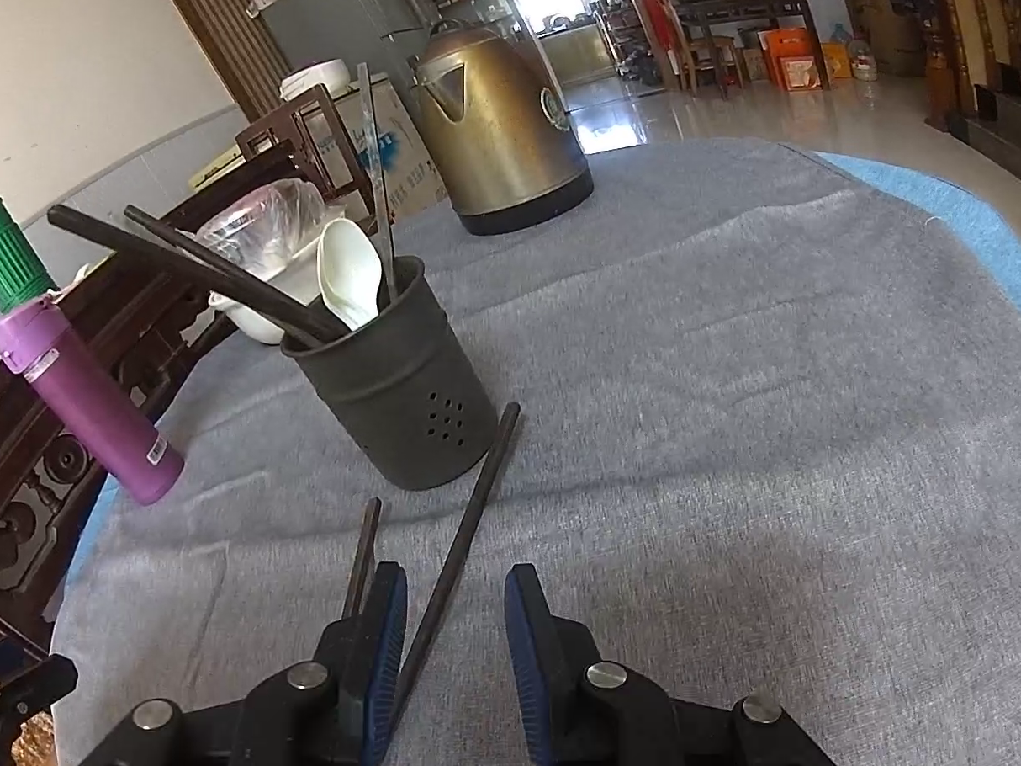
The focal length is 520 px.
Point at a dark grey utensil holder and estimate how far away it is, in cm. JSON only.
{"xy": [401, 388], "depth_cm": 23.2}
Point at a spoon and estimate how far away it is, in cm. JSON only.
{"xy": [346, 255], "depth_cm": 25.6}
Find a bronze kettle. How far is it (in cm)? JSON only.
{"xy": [494, 125], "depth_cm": 42.0}
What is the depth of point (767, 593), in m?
0.15
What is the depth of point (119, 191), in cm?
145.1
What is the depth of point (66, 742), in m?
0.24
